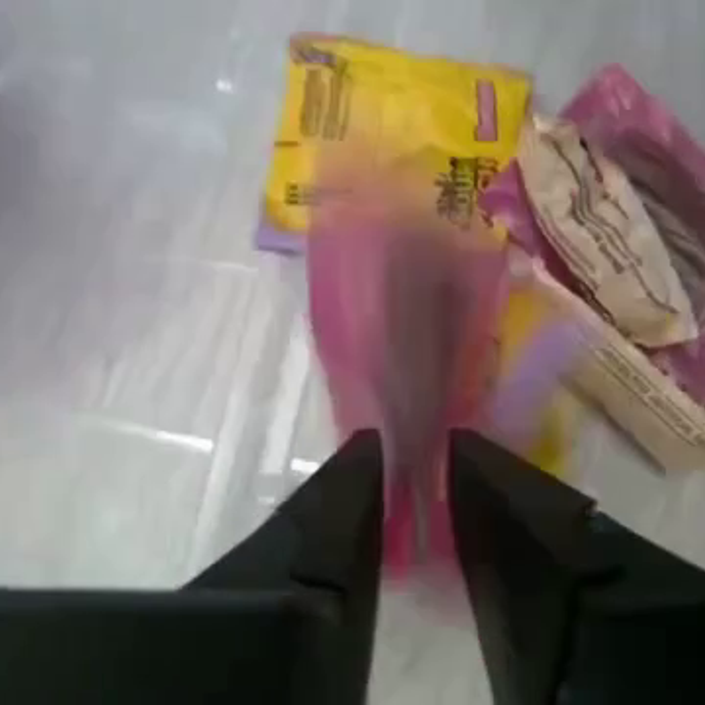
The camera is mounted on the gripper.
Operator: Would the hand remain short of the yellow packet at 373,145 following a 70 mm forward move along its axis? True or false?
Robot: true
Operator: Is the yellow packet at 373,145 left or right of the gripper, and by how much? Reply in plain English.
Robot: From here, 6 mm left.
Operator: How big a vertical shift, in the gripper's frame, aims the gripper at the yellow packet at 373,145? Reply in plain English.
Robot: 50 mm up in the wrist view.
